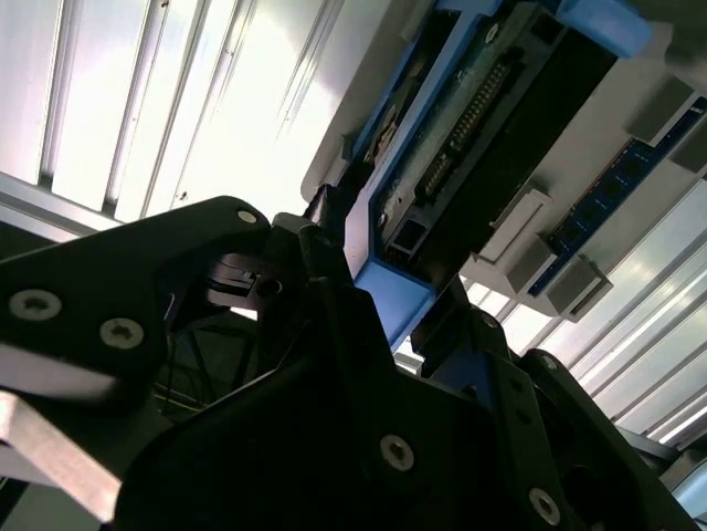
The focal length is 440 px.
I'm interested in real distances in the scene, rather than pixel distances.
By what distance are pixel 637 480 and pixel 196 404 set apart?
162.9cm

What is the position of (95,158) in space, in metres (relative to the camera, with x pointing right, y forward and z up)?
(-0.157, 0.266, 0.063)

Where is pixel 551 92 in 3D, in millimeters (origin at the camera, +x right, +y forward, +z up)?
(44, 95, 37)

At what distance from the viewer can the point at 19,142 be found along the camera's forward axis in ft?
0.854

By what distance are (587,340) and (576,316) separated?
0.066 m

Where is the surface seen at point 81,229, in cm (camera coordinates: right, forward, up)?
(-18.1, 29.0, 2.2)

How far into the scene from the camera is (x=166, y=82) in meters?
0.243

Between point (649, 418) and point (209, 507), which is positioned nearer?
point (209, 507)

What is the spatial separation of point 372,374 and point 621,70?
0.786 feet

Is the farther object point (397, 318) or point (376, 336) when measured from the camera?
point (397, 318)

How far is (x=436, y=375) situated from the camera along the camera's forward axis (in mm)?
123

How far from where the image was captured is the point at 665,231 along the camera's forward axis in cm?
28.6

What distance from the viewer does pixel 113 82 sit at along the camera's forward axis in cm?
24.3

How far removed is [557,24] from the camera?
90mm

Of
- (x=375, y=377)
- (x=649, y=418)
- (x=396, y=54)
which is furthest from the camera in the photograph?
(x=649, y=418)

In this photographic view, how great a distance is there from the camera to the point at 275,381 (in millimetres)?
78

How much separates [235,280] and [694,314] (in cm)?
35.8

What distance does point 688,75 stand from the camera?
109 mm

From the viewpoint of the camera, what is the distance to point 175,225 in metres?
0.094

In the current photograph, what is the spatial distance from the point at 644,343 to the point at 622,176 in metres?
0.165

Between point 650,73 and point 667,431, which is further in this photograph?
point 667,431

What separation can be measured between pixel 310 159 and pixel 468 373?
189mm

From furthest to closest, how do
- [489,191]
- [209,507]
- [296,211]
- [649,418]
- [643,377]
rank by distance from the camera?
[649,418] → [643,377] → [296,211] → [489,191] → [209,507]
